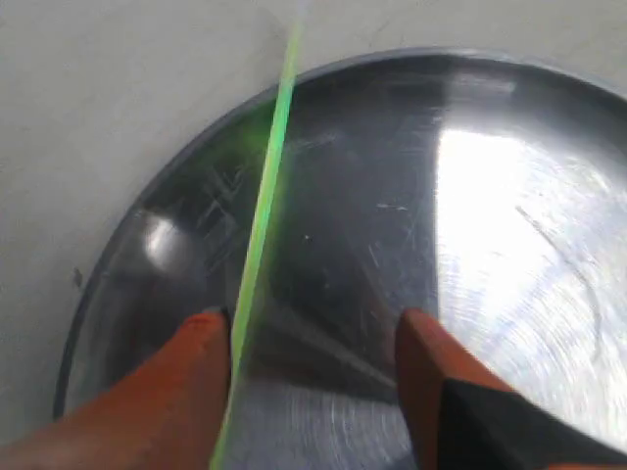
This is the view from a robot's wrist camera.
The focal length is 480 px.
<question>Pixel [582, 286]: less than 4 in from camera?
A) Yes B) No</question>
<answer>B) No</answer>
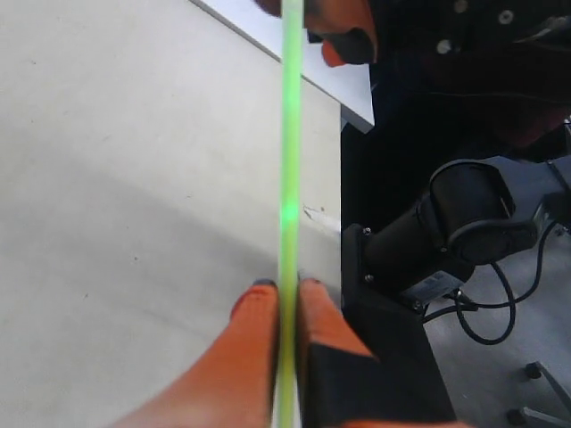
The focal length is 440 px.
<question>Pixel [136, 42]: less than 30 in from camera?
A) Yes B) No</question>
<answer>A) Yes</answer>
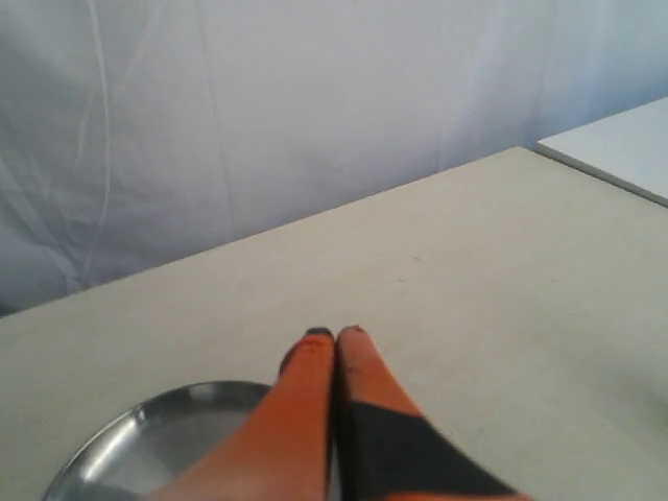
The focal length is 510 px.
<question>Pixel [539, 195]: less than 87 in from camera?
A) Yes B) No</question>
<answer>A) Yes</answer>
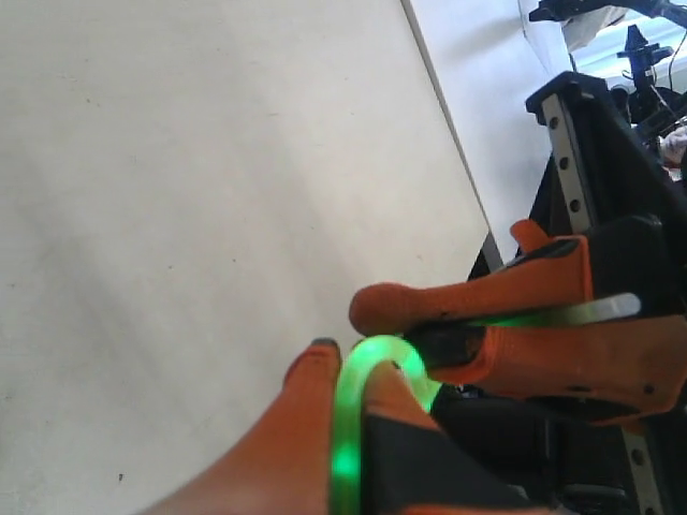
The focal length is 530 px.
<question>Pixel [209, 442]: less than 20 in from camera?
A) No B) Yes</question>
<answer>B) Yes</answer>
